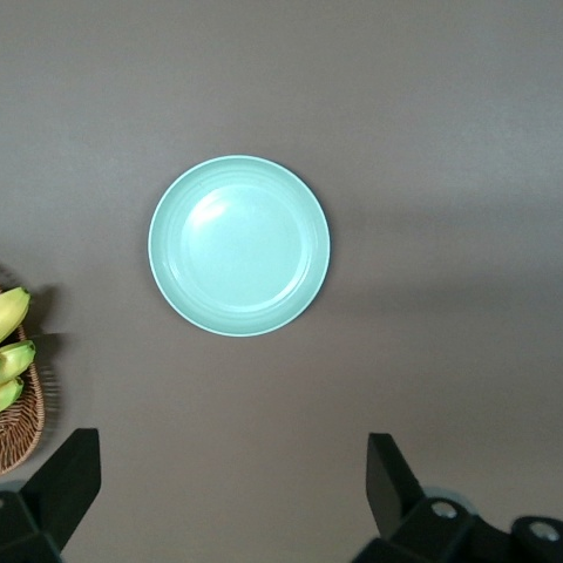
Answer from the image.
### What's the minimum gripper opening that fits around the mint-green plate? A rough figure will do.
198 mm

